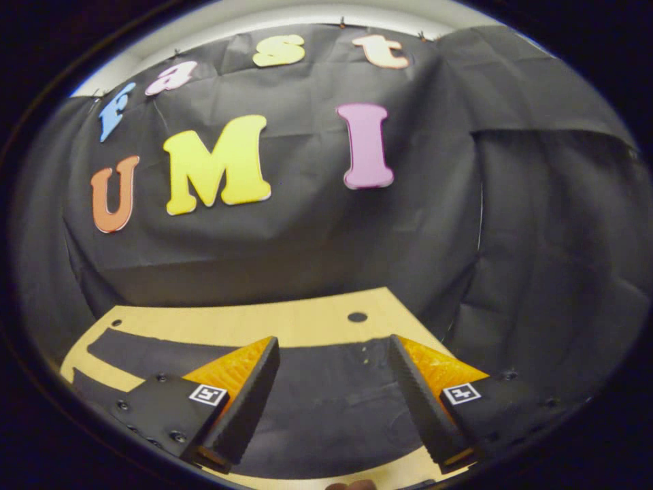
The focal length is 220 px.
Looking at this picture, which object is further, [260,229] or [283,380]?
[260,229]

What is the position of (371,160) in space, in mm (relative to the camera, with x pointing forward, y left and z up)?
(611, -136, 292)

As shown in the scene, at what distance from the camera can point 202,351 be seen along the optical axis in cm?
43.2

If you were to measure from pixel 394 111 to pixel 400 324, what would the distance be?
73.5cm

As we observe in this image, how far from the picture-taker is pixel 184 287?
0.639 meters

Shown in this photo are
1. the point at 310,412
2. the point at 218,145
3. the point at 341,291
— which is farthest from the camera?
the point at 341,291

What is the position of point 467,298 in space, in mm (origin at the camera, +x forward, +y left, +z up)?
(787, -619, -263)

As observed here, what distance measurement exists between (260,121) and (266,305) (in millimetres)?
663

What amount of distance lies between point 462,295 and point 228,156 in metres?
1.064

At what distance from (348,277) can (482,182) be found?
26.76 inches

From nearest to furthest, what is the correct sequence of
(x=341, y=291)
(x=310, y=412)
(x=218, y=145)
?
(x=310, y=412), (x=218, y=145), (x=341, y=291)

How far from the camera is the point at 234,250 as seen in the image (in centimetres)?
62.7

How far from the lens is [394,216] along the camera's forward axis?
0.680 metres

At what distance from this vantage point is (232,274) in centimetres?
65.2

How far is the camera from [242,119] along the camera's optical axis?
517 mm

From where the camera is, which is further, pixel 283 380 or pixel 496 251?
pixel 496 251

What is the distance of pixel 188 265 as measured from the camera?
62.0 centimetres

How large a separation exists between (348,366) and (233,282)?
0.477 m

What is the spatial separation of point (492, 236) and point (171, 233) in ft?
3.800

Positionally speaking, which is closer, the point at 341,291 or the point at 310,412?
the point at 310,412

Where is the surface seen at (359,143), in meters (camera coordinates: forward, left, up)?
(0.590, -0.097, 0.350)

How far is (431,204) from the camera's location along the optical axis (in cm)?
67.5

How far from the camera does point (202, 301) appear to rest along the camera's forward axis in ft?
2.186
